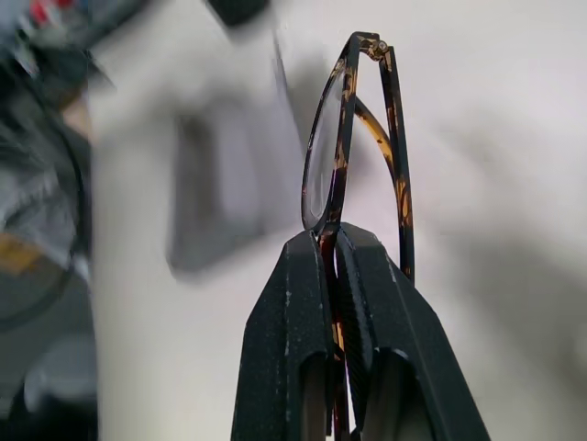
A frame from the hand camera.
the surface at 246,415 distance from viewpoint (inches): 2.1
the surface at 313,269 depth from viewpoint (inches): 2.9
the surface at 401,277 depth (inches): 2.7
